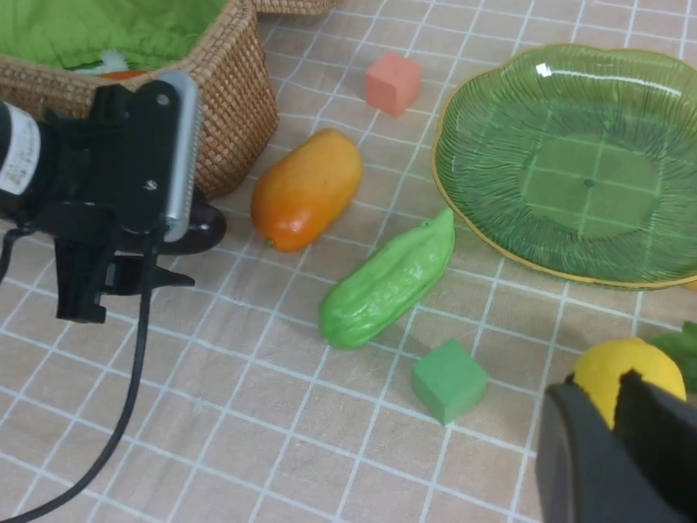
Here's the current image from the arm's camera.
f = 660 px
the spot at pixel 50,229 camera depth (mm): 353
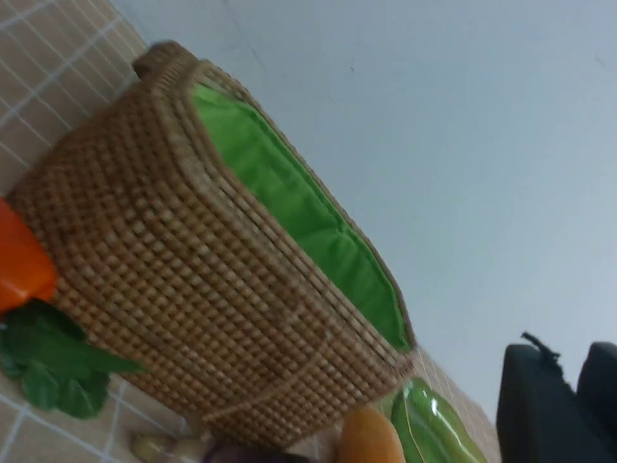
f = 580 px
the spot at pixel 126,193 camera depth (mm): 314
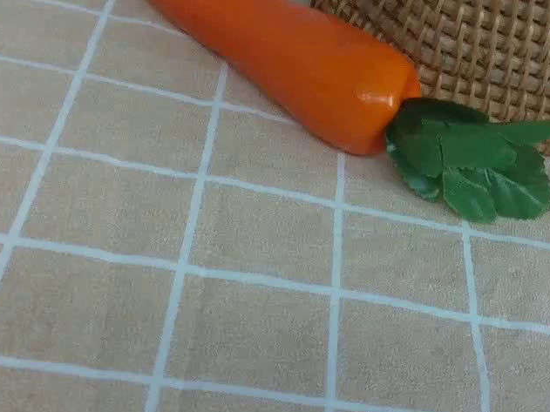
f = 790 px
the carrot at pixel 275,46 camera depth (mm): 311
